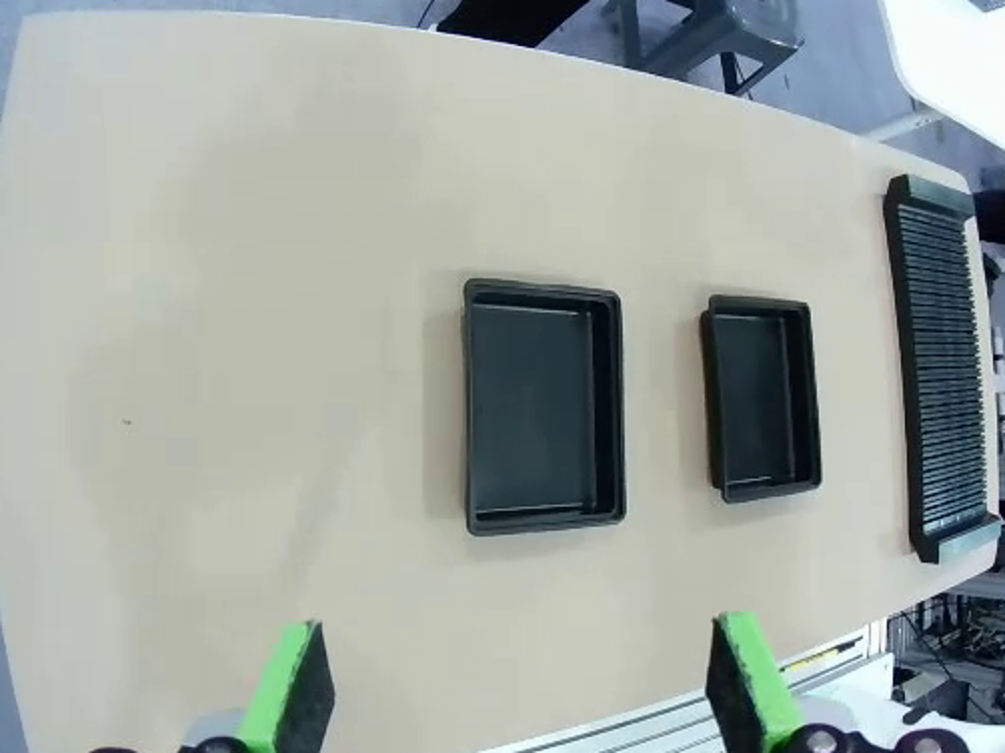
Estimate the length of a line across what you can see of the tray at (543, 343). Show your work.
Real size: about 18.9 cm
Opposite edges: (541, 288), (545, 530)
Size in the image = sqrt((545 - 541)^2 + (530 - 288)^2) = 242 px
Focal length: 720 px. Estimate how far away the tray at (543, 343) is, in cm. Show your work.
Depth = focal length * real size / size in the image = 720 * 18.9 / 242 = 56.2 cm
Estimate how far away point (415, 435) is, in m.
0.54
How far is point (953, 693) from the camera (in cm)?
216.1
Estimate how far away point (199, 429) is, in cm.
46.6
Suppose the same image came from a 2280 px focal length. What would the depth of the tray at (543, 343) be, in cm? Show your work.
Depth = focal length * real size / size in the image = 2280 * 18.9 / 242 = 178.1 cm
